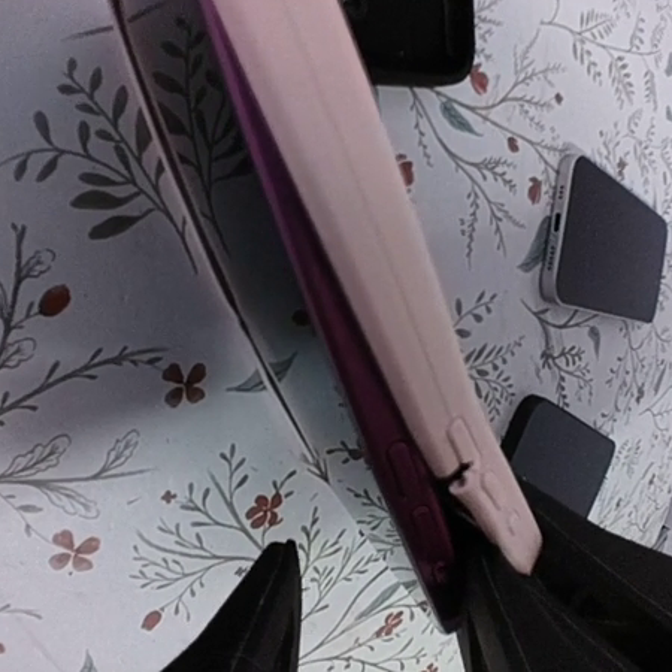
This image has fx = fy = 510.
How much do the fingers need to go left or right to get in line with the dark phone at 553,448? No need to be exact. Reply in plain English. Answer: It's 9 centimetres right.
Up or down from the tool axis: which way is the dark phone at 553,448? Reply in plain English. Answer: Move the gripper down.
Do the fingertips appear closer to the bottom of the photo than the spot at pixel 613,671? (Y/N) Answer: N.
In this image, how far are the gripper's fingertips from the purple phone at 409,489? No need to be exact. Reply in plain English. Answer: 4 centimetres.
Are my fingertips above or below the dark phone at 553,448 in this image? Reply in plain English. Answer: The fingertips appear below the dark phone at 553,448 in the image.
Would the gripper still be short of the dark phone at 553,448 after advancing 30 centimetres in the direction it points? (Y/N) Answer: N.
